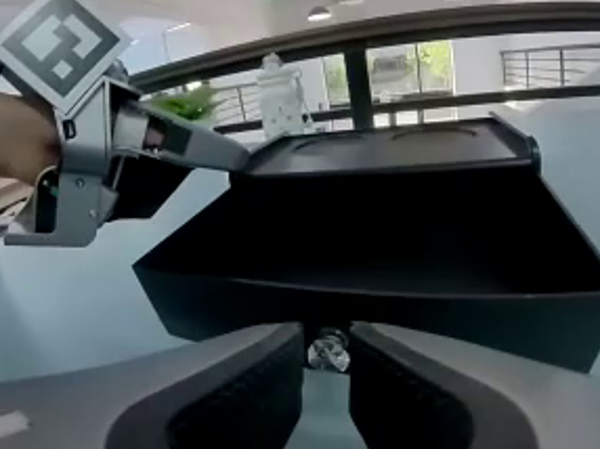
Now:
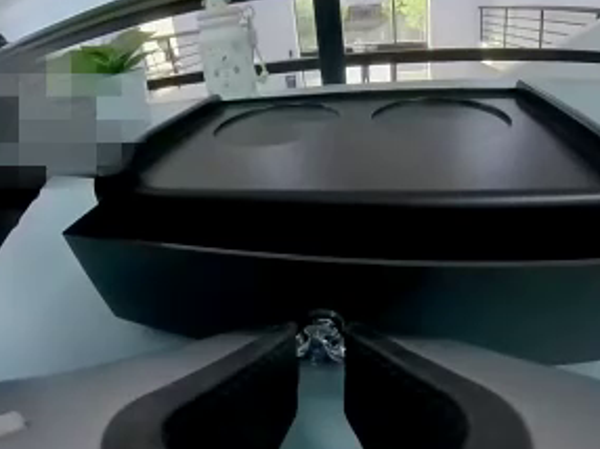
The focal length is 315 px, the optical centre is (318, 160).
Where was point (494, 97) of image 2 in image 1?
[475, 125]
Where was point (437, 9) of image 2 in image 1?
[459, 58]
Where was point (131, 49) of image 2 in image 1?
[202, 100]
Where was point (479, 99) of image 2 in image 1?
[465, 127]
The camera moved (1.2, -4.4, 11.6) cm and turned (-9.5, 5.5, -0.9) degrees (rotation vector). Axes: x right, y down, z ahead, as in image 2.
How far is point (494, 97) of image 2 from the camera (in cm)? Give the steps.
Match in image 1: (475, 125)
Lens distortion: too large to triangulate
Depth by eye ≈ 19.5 cm
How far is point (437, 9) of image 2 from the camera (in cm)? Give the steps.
Match in image 1: (459, 58)
Lens distortion: too large to triangulate
Depth by eye ≈ 612.1 cm
